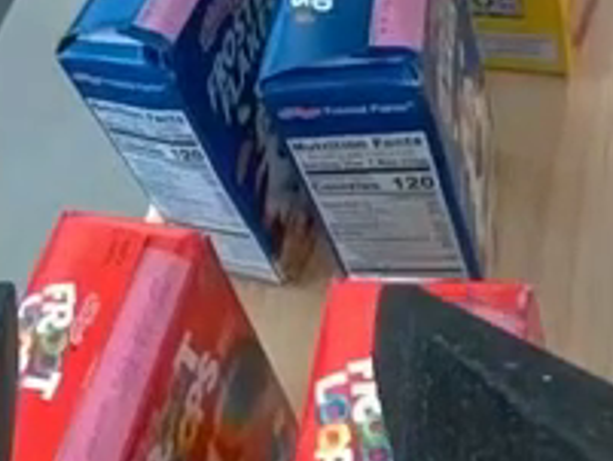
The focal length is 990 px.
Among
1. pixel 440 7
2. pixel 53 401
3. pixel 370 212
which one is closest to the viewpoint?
pixel 53 401

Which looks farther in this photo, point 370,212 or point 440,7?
point 370,212

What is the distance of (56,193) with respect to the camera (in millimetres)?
1628

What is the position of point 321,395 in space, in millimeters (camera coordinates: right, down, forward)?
(2, 31, 197)

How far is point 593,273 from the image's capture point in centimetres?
33.5

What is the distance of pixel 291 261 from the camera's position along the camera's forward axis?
352 mm

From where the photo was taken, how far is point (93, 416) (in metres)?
0.20

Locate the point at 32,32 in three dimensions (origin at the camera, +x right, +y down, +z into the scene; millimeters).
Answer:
(-546, -395, 1894)

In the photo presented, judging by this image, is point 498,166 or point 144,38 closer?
point 144,38

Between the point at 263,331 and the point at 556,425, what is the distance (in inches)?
10.85

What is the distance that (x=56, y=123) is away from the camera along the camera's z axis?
5.669ft

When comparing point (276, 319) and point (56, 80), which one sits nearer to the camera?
point (276, 319)

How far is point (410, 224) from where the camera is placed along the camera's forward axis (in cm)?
29.0

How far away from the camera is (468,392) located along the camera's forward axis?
0.09 meters

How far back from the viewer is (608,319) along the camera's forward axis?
0.33 metres

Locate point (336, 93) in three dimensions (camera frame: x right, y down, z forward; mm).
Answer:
(7, -34, 248)

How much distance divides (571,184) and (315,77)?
140 mm

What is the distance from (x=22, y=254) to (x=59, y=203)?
108 millimetres

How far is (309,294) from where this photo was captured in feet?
1.16

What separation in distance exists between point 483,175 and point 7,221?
1416mm

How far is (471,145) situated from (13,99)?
1.63 metres

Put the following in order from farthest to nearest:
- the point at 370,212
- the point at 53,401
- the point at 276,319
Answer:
the point at 276,319 > the point at 370,212 > the point at 53,401

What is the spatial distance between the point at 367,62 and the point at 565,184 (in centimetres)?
13.6
